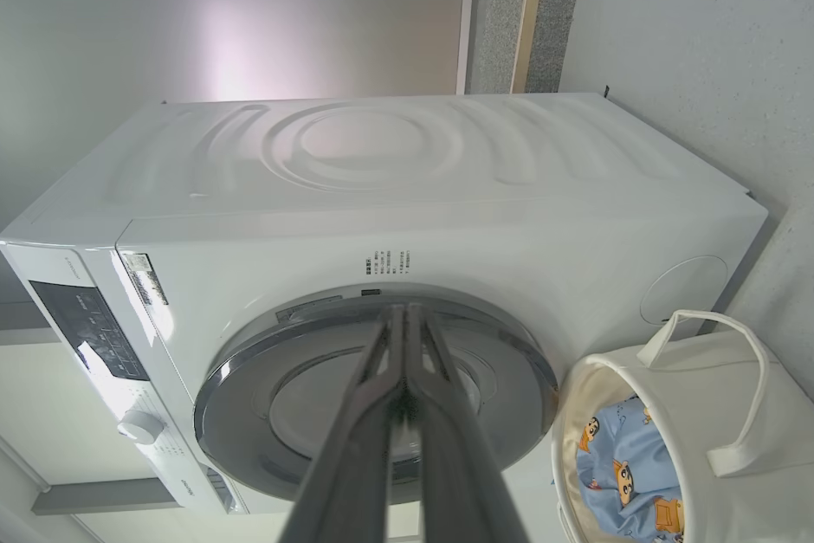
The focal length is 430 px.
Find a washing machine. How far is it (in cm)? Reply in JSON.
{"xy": [215, 251], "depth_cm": 42.5}
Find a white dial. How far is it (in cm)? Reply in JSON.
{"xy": [138, 424], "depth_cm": 57.9}
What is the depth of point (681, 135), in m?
0.64
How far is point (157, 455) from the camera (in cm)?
62.0
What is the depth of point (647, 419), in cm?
47.1
